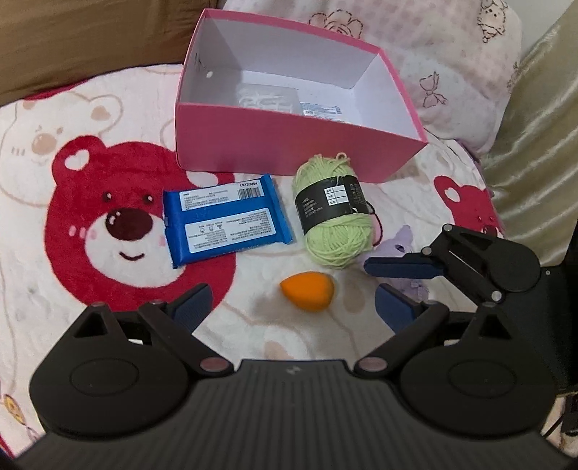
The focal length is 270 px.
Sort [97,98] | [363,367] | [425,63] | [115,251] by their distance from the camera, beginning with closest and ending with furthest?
[363,367]
[115,251]
[97,98]
[425,63]

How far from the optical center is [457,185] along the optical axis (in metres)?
0.441

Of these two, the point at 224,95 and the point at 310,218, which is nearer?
the point at 310,218

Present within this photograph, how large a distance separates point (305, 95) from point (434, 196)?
0.272 meters

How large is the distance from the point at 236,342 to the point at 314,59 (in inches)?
16.31

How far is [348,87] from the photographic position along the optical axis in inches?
17.49

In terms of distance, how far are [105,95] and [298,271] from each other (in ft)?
1.193

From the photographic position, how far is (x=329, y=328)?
0.271 m

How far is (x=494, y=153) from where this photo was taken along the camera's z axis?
0.716 metres

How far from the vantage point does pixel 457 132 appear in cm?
46.8

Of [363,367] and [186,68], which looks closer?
[363,367]

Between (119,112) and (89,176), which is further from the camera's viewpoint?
(119,112)

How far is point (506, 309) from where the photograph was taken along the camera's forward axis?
0.375 feet

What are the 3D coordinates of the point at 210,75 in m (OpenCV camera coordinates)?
(-0.127, -0.230, 0.362)

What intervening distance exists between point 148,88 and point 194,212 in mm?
219

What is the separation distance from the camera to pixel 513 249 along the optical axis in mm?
135

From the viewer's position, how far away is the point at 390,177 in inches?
15.47

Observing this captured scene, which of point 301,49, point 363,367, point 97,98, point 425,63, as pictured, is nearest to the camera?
point 363,367

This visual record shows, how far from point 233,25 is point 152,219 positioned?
0.936 feet

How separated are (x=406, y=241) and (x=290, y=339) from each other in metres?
0.180

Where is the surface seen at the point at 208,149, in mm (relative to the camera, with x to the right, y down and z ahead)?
(-87, -77, 265)

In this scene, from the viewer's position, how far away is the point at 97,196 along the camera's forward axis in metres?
0.243

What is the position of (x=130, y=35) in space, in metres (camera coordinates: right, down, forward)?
(-0.235, -0.273, 0.266)
